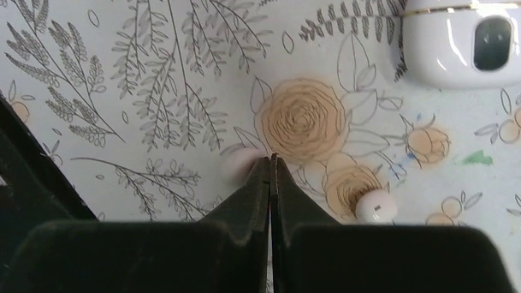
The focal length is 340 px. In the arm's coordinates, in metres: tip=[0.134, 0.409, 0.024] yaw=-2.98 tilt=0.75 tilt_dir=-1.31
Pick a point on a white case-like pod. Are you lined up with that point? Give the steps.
White case-like pod: at (476, 22)
Going straight down, the gripper lands at: (272, 161)
Offset right in the image ≈ 0.074 m
Offset up in the image ≈ 0.059 m
Image right, in the arm's axes = (cos(yaw), sin(yaw)) = (cos(-2.98), sin(-2.98)) = (-0.987, -0.161)
Image up, in the arm's axes = (-sin(yaw), cos(yaw)) = (0.161, -0.987)
Move = offset right · image right + offset up · image up = 0.074 · (-0.987, -0.161) + 0.059 · (0.161, -0.987) = (-0.064, -0.070) m
New position = tip + move = (0.134, 0.409) + (-0.064, -0.070) = (0.070, 0.339) m
Length of the move = √((-0.064)² + (-0.070)²) = 0.095 m
Lined up (within 0.02 m)? 0.095 ≥ 0.02, so no
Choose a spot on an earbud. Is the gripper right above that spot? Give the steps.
Earbud: at (377, 208)
Going straight down, the gripper lands at: (272, 161)
Offset right in the image ≈ 0.047 m
Offset up in the image ≈ -0.017 m
Image right, in the arm's axes = (cos(yaw), sin(yaw)) = (cos(-2.98), sin(-2.98)) = (-0.987, -0.161)
Image up, in the arm's axes = (-sin(yaw), cos(yaw)) = (0.161, -0.987)
Move = offset right · image right + offset up · image up = 0.047 · (-0.987, -0.161) + (-0.017) · (0.161, -0.987) = (-0.049, 0.009) m
New position = tip + move = (0.134, 0.409) + (-0.049, 0.009) = (0.085, 0.418) m
Length of the move = √((-0.049)² + 0.009²) = 0.050 m
Lined up (within 0.02 m)? 0.050 ≥ 0.02, so no
